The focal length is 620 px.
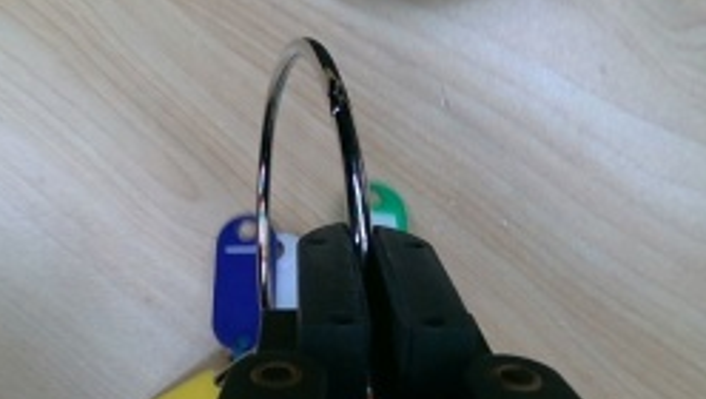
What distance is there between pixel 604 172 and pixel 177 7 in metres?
0.161

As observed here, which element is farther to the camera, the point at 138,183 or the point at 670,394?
the point at 670,394

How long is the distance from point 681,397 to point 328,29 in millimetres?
188

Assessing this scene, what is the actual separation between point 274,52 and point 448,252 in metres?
0.093

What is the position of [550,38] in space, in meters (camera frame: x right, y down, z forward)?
(0.068, -0.055, 0.227)

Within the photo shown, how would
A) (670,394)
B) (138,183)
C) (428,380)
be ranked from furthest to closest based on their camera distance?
(670,394) > (138,183) > (428,380)

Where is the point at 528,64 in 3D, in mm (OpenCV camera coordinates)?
(61, -47, 226)

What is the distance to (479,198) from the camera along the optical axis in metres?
0.226

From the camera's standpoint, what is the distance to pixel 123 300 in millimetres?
215

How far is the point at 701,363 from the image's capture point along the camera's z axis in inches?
9.28

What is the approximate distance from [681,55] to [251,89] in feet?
0.498

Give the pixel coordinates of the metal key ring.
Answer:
(314, 129)

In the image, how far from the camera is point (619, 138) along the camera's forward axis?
0.755 ft

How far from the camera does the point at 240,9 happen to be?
0.216 metres

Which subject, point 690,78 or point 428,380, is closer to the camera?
point 428,380

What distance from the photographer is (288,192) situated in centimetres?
21.9

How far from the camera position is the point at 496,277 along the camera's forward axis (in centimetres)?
22.7

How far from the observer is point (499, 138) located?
226 mm
